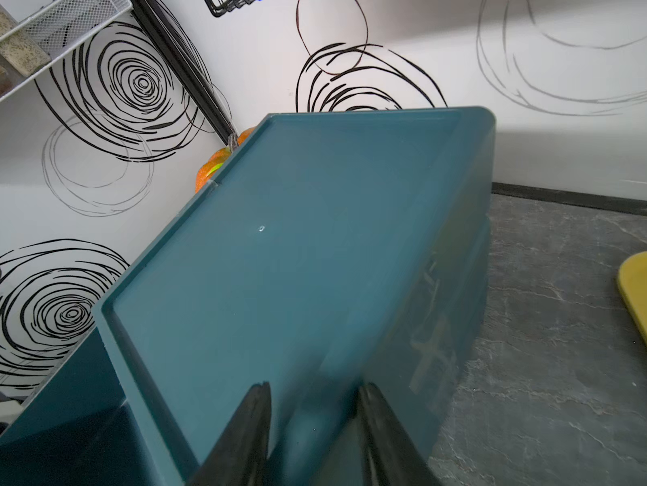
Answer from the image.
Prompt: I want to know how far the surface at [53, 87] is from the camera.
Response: Approximately 48.7 cm.

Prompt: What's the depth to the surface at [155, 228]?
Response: It's 67.9 cm away.

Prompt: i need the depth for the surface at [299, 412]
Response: Looks like 9.0 cm.

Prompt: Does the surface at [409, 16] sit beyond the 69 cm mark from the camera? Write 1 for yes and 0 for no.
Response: 0

